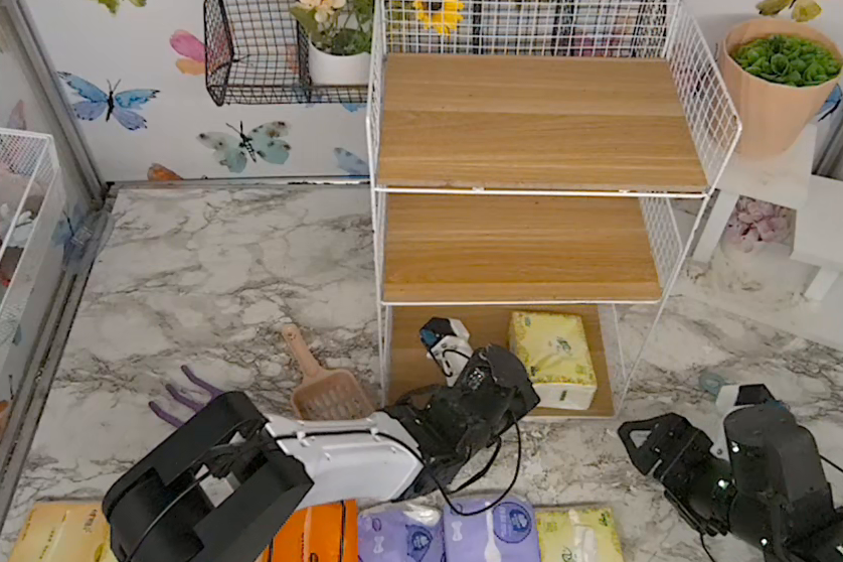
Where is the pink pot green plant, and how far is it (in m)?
(778, 80), 0.852 m
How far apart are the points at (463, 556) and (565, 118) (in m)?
0.469
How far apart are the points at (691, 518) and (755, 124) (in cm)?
46.0
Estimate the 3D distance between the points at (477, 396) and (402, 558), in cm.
23.8
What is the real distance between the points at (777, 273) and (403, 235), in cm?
57.8
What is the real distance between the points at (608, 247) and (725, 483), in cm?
26.9
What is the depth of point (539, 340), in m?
0.962
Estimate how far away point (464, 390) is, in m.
0.710
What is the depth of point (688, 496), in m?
0.719
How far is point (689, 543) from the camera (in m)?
0.872
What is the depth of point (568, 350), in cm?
95.2
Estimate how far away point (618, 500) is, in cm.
90.6
